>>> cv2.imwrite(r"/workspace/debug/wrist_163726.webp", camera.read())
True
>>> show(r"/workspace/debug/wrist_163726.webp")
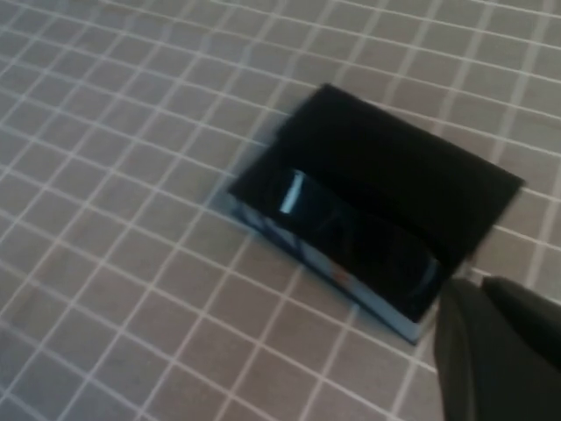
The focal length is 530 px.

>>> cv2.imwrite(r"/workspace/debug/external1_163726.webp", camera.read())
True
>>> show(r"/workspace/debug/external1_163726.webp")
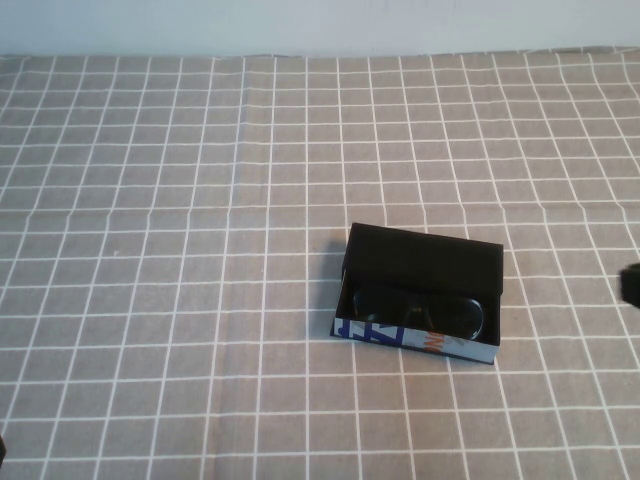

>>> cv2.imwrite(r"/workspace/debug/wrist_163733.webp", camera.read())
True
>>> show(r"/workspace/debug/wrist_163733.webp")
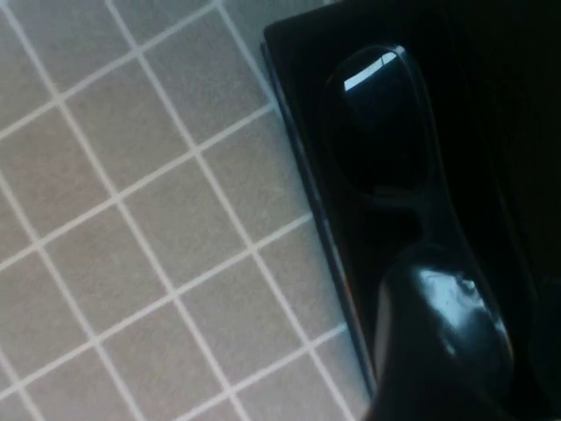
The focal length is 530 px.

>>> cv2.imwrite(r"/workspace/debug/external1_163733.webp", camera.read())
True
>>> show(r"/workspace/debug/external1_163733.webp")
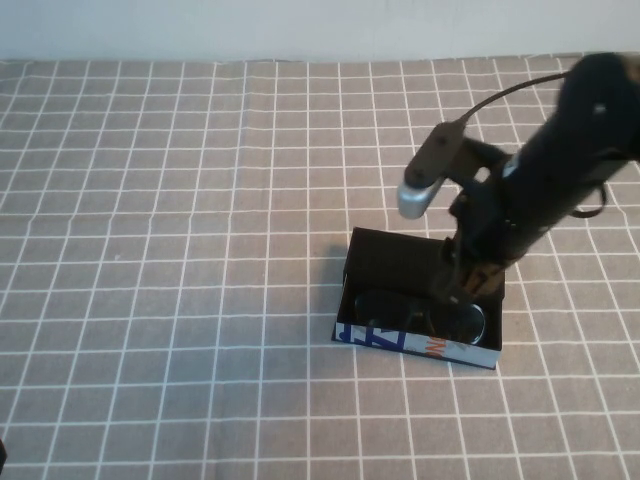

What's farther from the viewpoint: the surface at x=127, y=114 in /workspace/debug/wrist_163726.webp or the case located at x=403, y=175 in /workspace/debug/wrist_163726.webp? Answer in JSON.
{"result": "surface at x=127, y=114 in /workspace/debug/wrist_163726.webp"}
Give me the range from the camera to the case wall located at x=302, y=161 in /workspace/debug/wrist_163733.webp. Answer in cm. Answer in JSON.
{"result_cm": 20.2}
